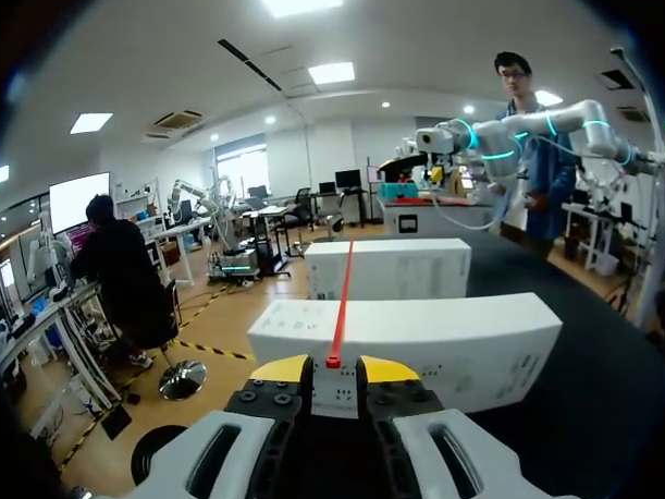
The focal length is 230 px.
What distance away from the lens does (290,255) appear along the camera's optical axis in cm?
322.7

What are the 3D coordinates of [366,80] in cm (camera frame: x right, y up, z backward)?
(51.6, 270.6, -292.0)

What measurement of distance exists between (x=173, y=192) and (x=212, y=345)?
176.4 centimetres

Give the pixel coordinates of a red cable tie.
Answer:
[341,306]

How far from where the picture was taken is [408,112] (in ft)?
14.118

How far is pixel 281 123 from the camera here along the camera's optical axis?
463.6 centimetres

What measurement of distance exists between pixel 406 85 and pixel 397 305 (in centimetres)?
425.1

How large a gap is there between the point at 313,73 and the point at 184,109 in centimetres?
206.8

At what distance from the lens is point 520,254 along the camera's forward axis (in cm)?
54.8

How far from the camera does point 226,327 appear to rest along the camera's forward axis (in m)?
1.680

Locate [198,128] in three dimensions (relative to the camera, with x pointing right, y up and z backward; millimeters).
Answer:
(-2623, 2403, -3504)

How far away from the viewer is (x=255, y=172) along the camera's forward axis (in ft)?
18.381

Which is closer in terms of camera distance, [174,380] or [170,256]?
[174,380]

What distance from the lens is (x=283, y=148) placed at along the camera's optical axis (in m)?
5.294

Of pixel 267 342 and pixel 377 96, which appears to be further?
pixel 377 96

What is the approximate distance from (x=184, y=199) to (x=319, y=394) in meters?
6.071

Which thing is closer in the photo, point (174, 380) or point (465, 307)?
point (465, 307)

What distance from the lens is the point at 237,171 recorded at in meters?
5.645
